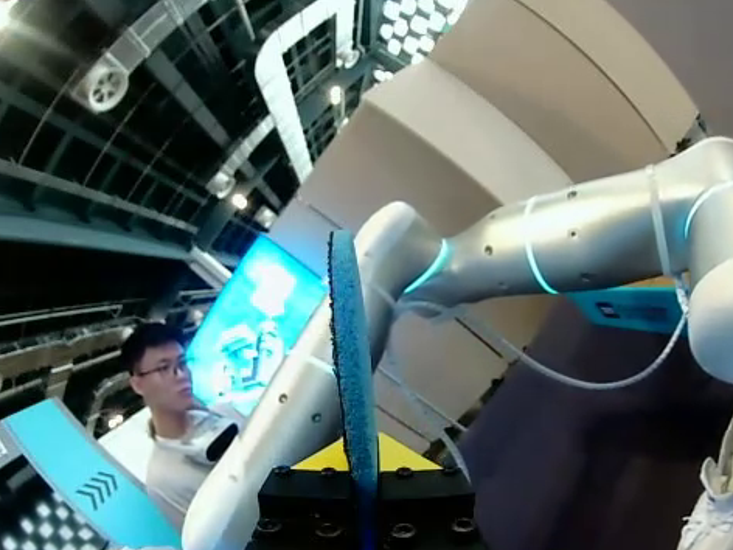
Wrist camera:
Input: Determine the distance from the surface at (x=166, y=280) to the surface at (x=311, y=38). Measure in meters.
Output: 6.003
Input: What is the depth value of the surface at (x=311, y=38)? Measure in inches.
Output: 204.8
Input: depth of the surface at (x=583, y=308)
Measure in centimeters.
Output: 67.5
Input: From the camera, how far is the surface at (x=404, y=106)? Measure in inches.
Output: 65.3
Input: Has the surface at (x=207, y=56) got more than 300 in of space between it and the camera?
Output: No.
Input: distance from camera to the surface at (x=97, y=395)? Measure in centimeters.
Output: 433.2
